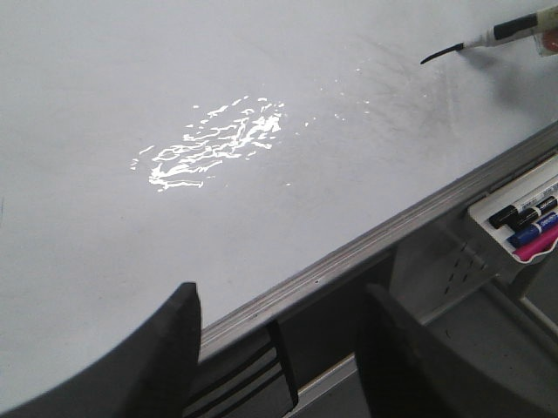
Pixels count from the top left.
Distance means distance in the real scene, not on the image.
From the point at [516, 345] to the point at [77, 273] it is 1.114 meters.
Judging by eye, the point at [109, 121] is 0.255 meters from the camera.
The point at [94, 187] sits 0.255 meters from the camera.
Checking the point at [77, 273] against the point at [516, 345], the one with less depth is the point at [77, 273].
